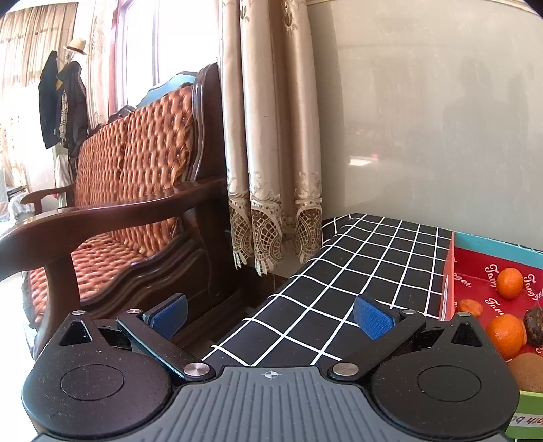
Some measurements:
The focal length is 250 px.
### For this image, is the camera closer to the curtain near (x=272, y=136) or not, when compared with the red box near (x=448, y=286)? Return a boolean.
False

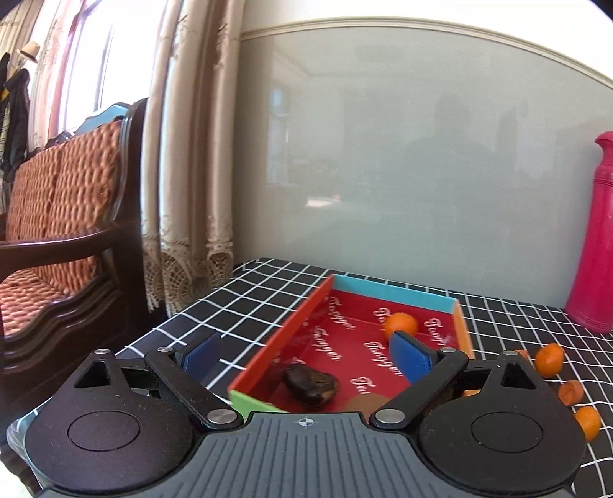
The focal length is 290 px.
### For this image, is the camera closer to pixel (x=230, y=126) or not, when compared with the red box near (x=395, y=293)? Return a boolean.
False

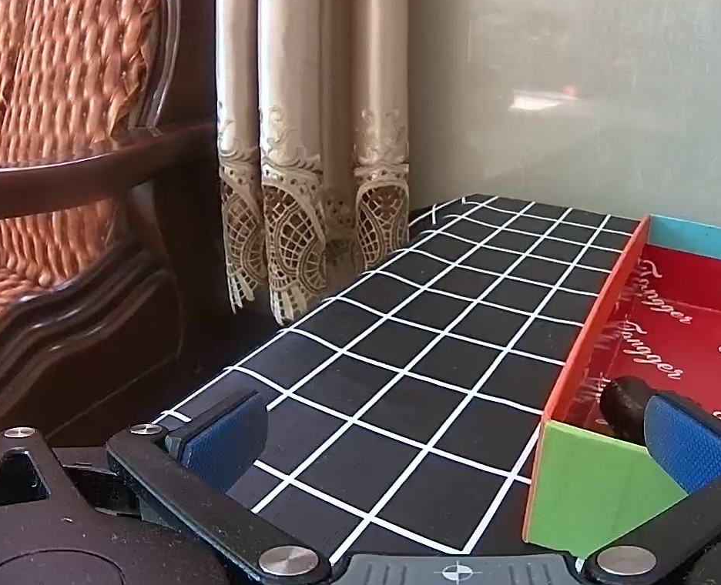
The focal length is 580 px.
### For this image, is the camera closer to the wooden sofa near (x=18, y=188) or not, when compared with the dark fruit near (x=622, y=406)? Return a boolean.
False

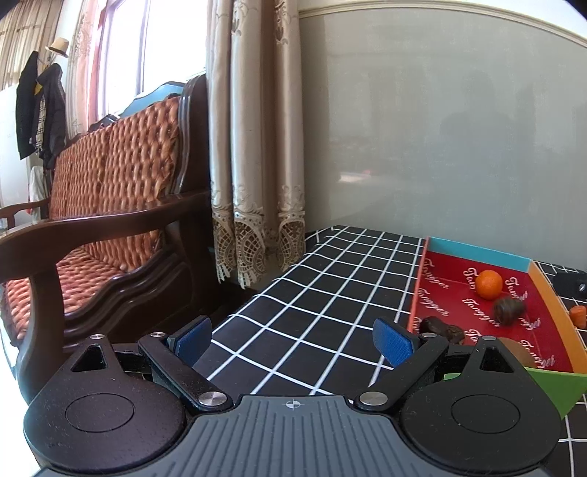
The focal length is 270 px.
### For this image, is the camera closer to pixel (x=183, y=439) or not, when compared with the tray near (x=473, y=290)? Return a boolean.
True

